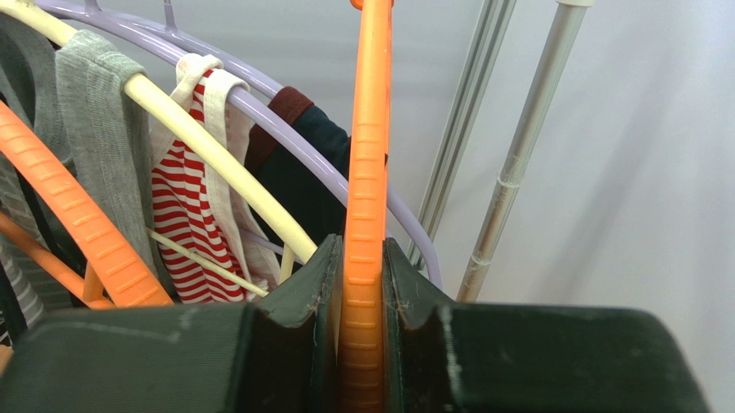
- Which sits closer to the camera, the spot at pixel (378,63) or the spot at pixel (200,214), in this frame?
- The spot at pixel (378,63).
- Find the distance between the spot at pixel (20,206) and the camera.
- 194 millimeters.
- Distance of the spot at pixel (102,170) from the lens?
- 193 millimeters.
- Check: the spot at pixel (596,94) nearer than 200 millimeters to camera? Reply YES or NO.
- NO.
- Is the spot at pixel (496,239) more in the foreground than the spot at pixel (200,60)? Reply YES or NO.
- NO.
